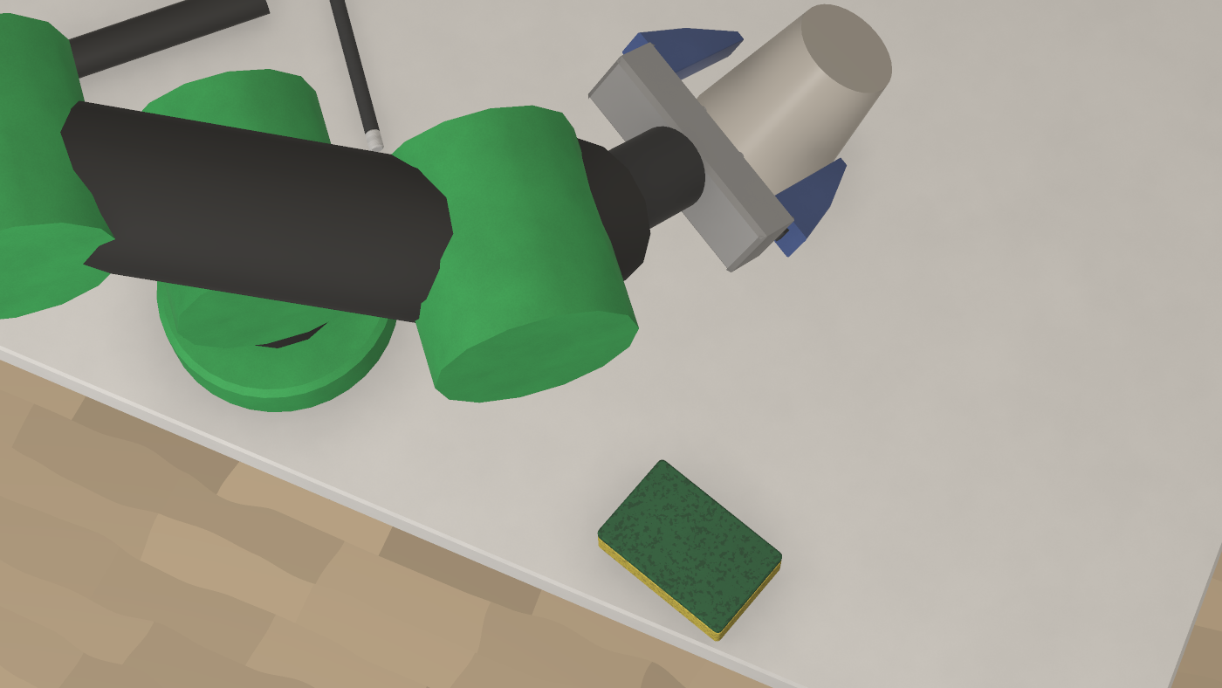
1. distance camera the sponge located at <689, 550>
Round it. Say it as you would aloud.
five feet
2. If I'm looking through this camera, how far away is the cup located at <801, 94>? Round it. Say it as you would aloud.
five feet
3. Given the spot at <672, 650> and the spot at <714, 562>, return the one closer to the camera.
the spot at <714, 562>
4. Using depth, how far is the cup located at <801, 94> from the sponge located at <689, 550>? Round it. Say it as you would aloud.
one foot
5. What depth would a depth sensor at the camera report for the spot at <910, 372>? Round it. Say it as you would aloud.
five feet
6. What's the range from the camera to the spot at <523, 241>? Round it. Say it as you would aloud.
four feet
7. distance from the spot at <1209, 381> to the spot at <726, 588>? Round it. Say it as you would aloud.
one foot
